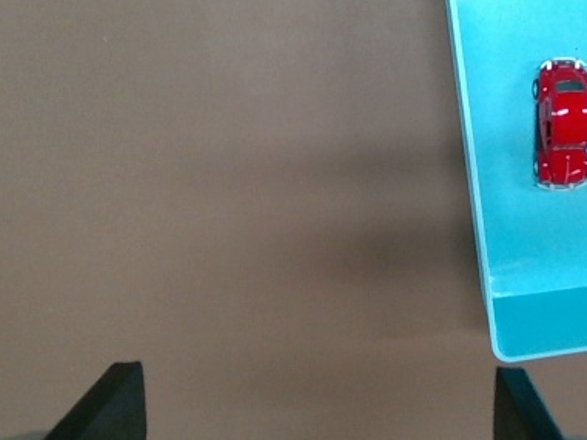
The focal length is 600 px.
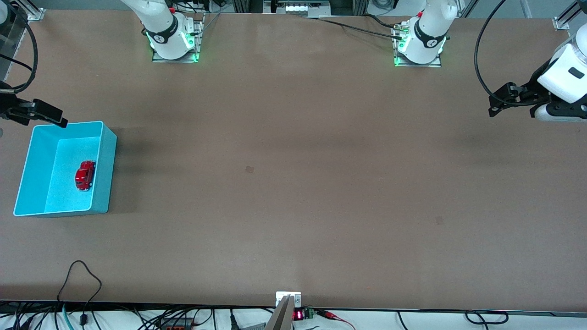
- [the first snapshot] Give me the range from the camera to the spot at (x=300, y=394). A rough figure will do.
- Looks like 0.61 meters.
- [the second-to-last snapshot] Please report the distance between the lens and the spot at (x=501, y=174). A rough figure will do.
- Maybe 0.53 meters.
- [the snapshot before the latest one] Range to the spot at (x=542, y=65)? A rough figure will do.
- Approximately 0.49 meters.
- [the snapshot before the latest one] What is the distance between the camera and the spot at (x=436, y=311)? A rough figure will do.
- Around 0.57 meters.
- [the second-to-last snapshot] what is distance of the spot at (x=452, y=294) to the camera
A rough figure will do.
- I'd say 0.56 meters.
